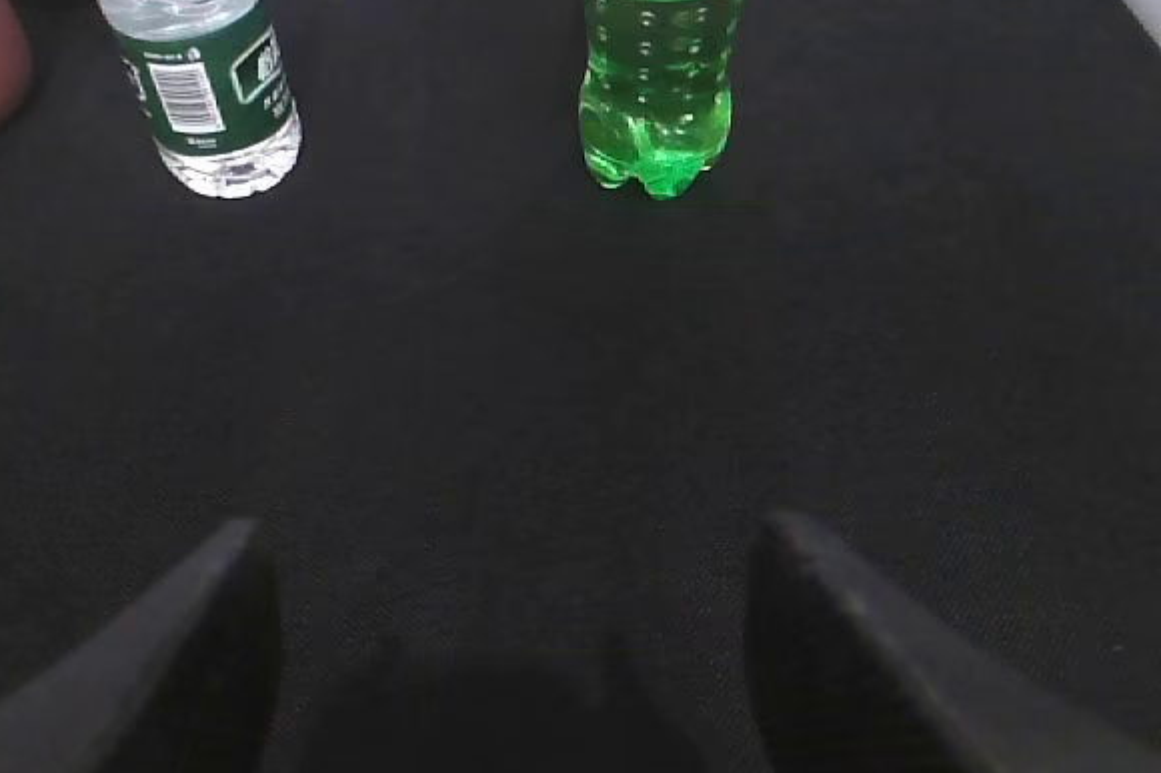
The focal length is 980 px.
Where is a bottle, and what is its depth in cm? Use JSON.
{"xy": [665, 3], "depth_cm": 32.8}
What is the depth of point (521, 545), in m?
0.30
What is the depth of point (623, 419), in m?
0.33
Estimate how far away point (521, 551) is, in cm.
30.4
